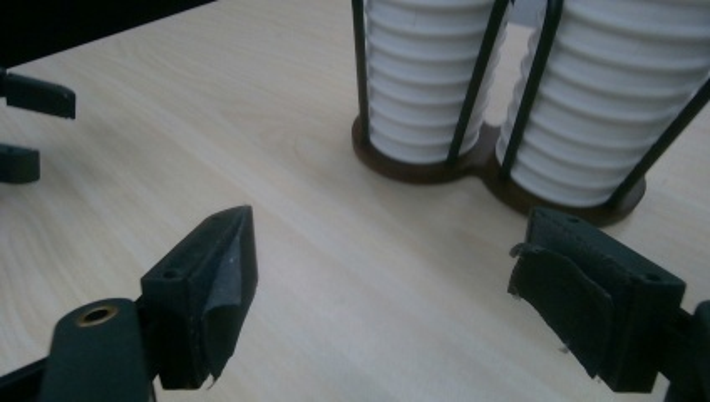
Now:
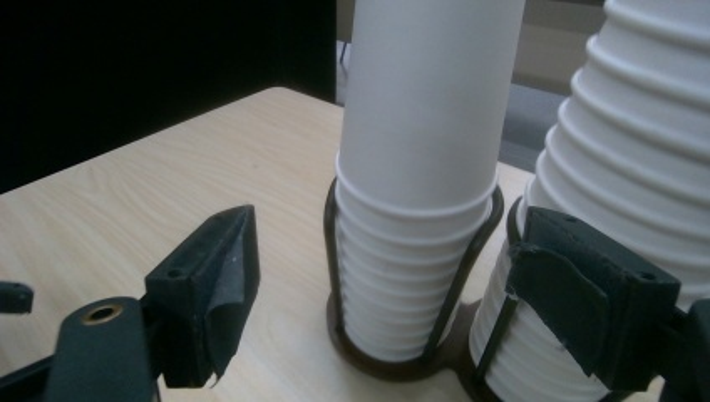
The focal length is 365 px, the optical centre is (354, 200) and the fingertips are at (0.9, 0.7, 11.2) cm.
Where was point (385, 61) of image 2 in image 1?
out of view
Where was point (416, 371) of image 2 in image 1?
[441, 173]
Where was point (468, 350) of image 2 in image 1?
[493, 158]
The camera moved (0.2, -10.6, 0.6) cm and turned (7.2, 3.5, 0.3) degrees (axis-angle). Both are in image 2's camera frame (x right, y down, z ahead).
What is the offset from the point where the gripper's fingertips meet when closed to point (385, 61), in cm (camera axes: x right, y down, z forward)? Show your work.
Match in image 1: out of view, so can't triangulate
Depth by eye ≈ 14.4 cm
Right of the camera = (x - centre x) × depth / focal length = (385 - 354) × 14.4 / 365 = 1.2 cm
Down from the camera = (y - centre y) × depth / focal length = (61 - 200) × 14.4 / 365 = -5.5 cm
From the fingertips = (right, down, depth) - fingertips = (1.2, -5.5, 14.4) - (0.9, 0.7, 11.2) = (0.3, -6.2, 3.2) cm
Is that point where the fingertips would close? no
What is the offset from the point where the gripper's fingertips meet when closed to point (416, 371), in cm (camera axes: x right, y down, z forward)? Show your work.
Match in image 1: (441, 173)
Lens distortion: small
With the camera's turn undone = (441, 173) rotated by (-7.2, -3.5, -0.3) degrees = (418, 219)
Parallax in y = 219 - 371 = -152 px
Pixels from centre = 219 - 200 = 19 px
Depth = (focal length × move down - pixels from centre × move ahead) / parallax = (365 × (-10.6) - 19 × 0.6) / (-152) = (-3869 - 11.4) / (-152) = -3880.4 / (-152) = 25.5 cm
Right of the camera = (x - centre x) × depth / focal length = (416 - 354) × 25.5 / 365 = 4.3 cm
Down from the camera = (y - centre y) × depth / focal length = (371 - 200) × 25.5 / 365 = 11.9 cm
From the fingertips = (right, down, depth) - fingertips = (4.3, 11.9, 25.5) - (0.9, 0.7, 11.2) = (3.4, 11.2, 14.3) cm
Is that point where the fingertips would close? no
